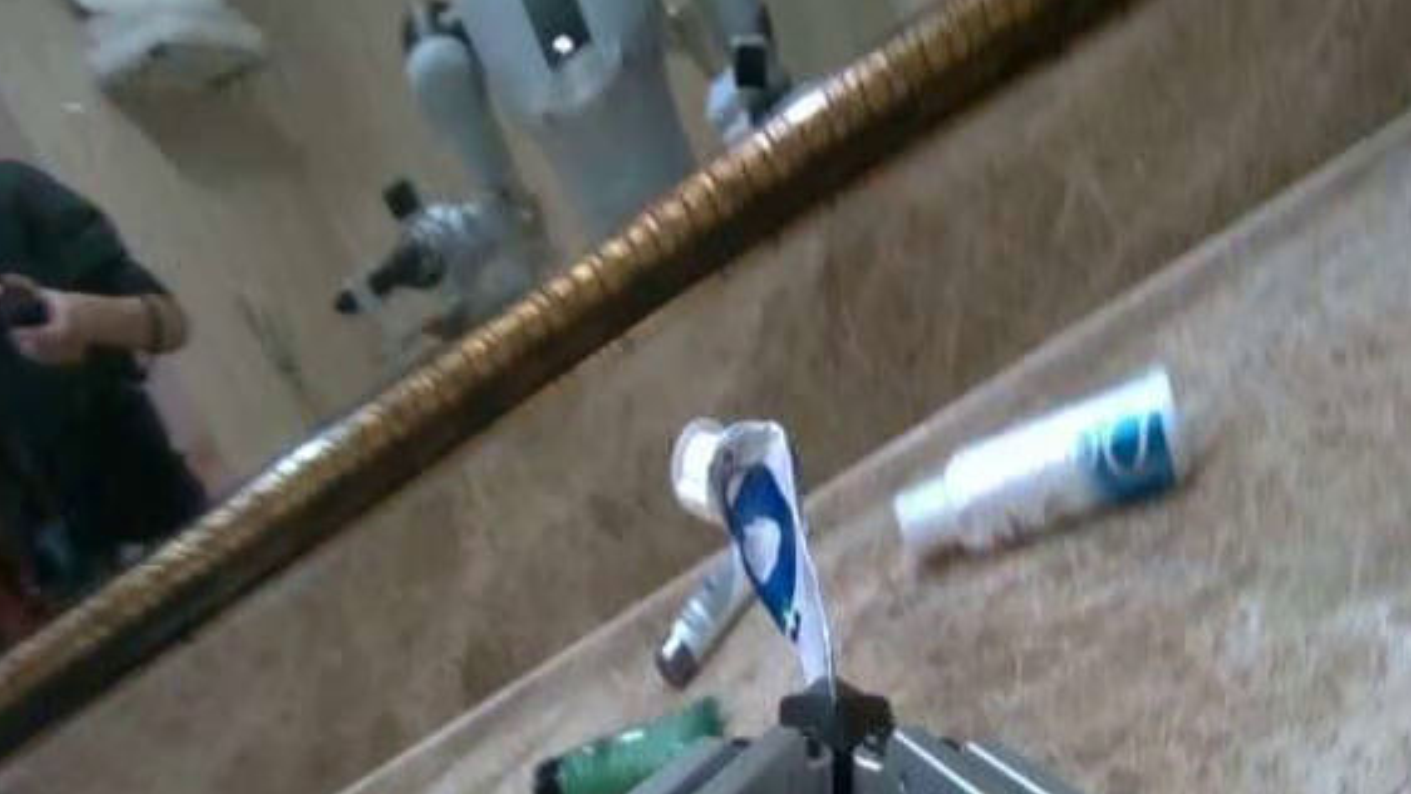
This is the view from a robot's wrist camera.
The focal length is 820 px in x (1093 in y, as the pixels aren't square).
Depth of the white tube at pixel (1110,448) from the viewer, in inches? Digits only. 14.8
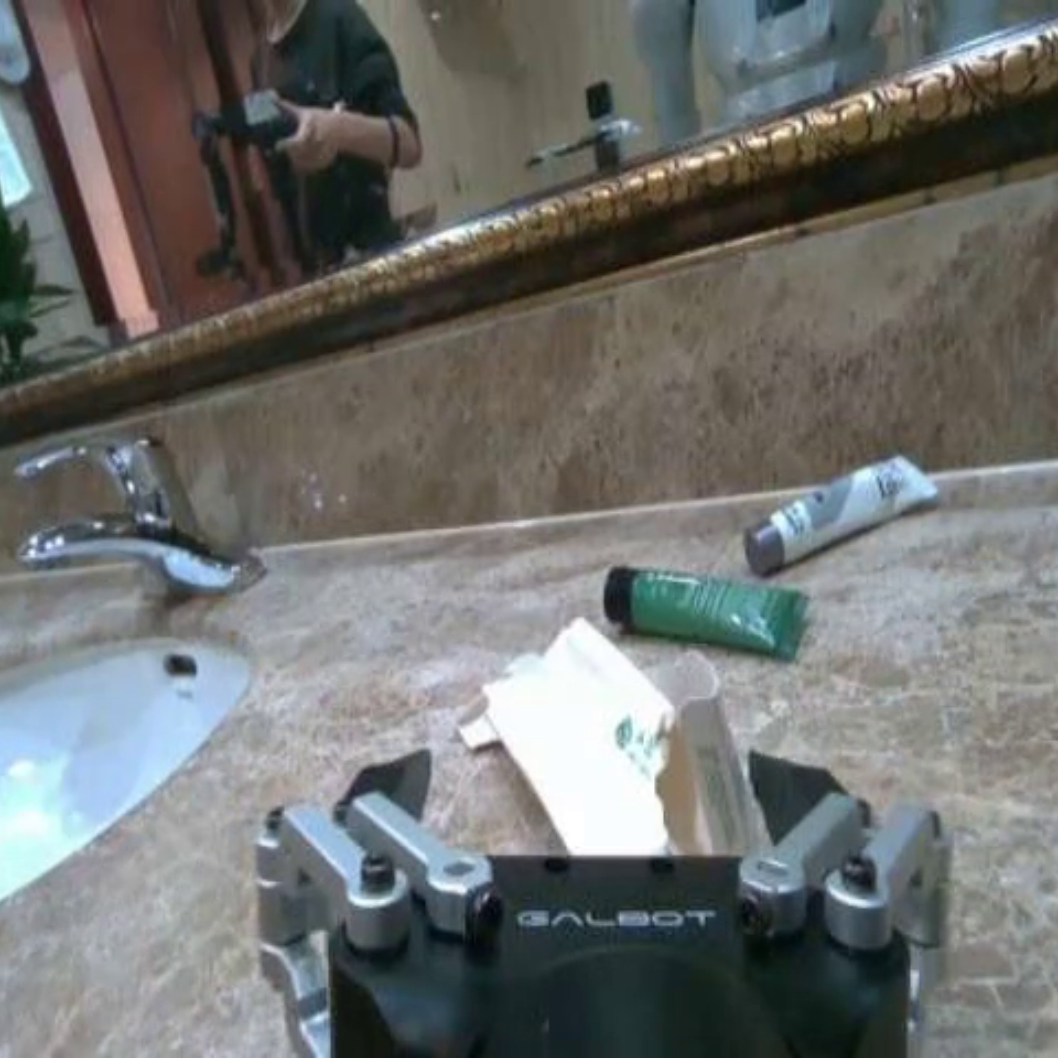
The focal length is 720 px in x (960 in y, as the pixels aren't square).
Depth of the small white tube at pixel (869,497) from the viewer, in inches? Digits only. 16.0
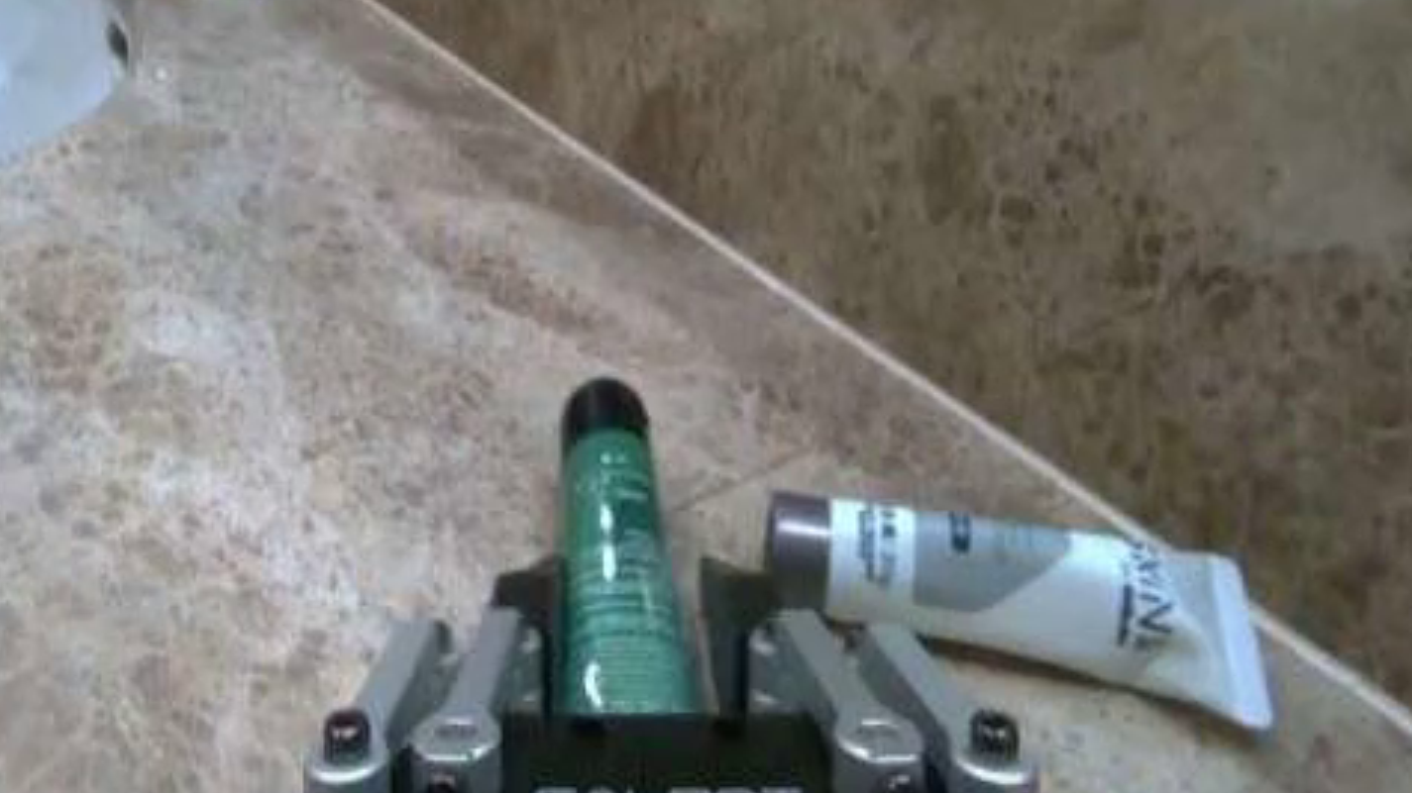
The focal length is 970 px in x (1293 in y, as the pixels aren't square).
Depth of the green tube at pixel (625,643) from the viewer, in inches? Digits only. 7.5
